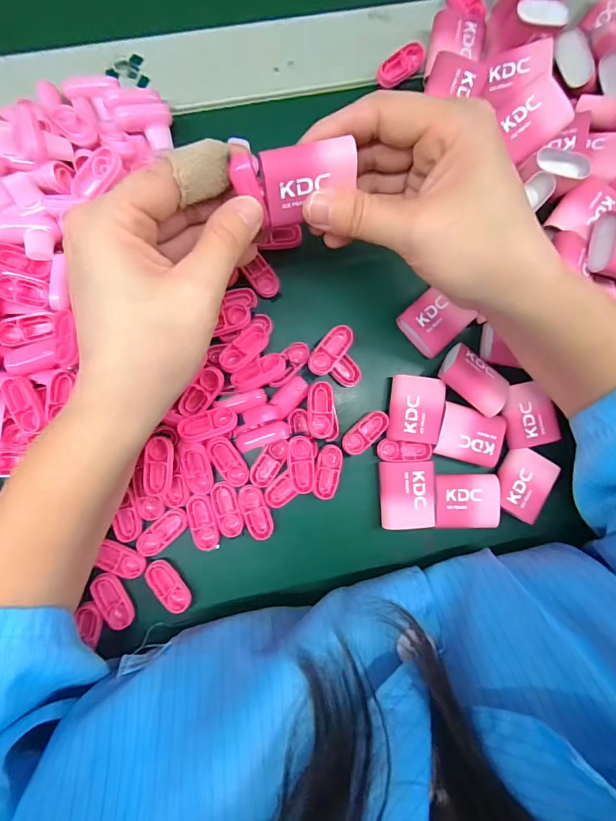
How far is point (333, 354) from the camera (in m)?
0.247
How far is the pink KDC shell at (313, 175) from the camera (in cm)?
18.6
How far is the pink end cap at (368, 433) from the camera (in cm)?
26.1
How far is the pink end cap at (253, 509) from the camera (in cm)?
25.2
